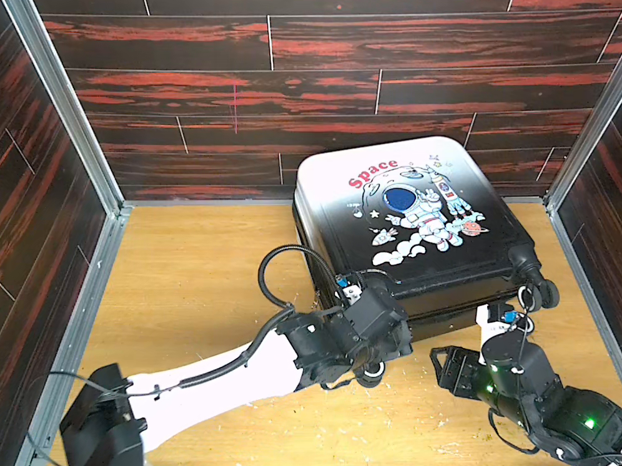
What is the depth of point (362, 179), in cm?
94.3
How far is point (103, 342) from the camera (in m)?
0.979
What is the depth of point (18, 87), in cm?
87.0
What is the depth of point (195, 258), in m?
1.117
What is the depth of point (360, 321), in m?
0.568
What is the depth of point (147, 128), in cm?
106.2
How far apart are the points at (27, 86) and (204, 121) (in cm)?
34.9
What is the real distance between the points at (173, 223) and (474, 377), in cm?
84.1
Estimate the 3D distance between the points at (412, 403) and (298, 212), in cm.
45.6
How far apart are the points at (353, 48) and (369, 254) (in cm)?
41.9
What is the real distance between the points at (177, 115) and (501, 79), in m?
0.713
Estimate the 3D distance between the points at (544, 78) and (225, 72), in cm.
67.0
